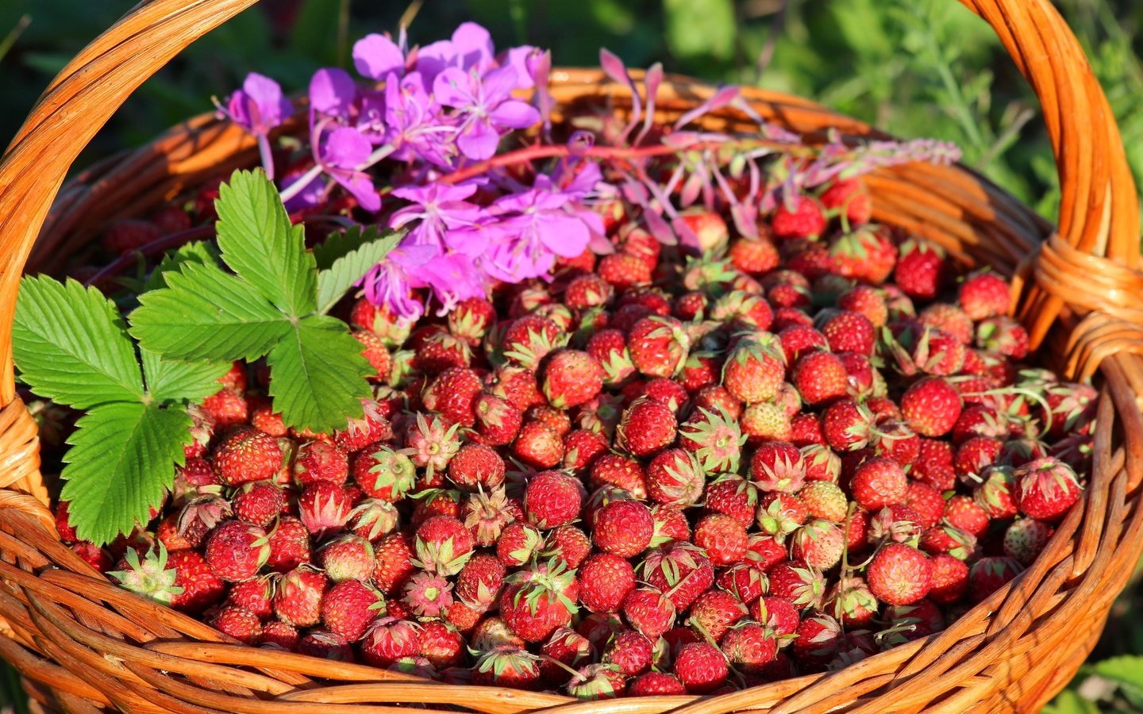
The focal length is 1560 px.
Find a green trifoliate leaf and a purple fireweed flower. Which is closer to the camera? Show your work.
Green trifoliate leaf: pixel (208, 318), depth ≈ 35.9 cm
Purple fireweed flower: pixel (482, 108), depth ≈ 40.6 cm
Compare the depths: 35.9 < 40.6
Closer to the camera: green trifoliate leaf
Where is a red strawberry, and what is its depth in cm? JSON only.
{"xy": [247, 456], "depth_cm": 35.5}
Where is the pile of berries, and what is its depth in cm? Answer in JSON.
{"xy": [643, 469], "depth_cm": 36.3}
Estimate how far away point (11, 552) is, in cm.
34.2
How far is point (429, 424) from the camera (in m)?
0.364
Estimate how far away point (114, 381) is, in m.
0.361
